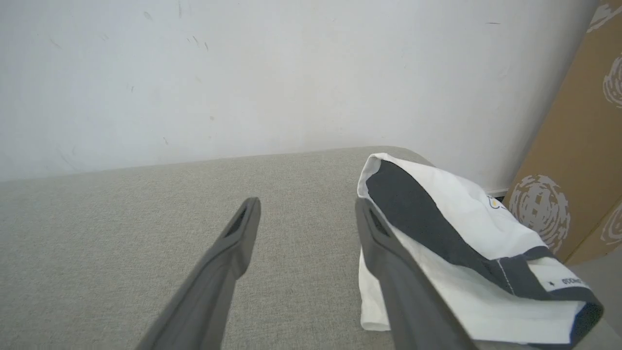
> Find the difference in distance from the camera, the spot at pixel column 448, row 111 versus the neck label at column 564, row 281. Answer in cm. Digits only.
45.4
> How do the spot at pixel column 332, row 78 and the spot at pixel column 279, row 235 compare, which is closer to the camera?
spot at pixel column 279, row 235
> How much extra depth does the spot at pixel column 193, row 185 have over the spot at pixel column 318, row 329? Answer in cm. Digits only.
17.1
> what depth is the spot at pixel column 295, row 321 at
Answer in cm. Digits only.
20.2
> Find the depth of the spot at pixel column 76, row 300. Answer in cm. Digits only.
21.0
